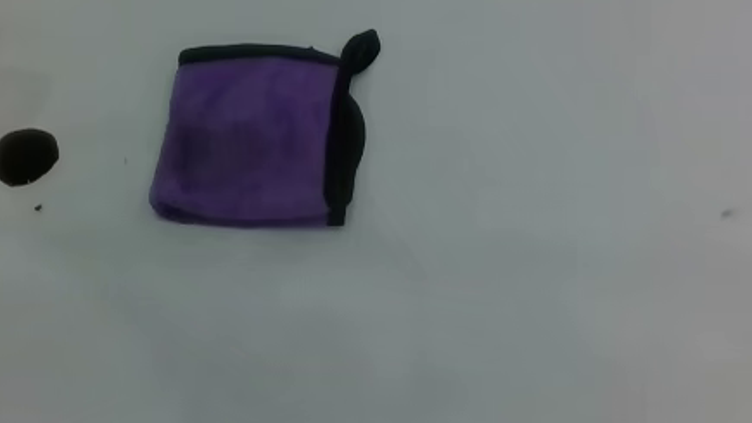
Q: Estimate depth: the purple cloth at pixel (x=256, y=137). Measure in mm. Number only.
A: 595
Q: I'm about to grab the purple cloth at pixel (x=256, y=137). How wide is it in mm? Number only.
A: 112
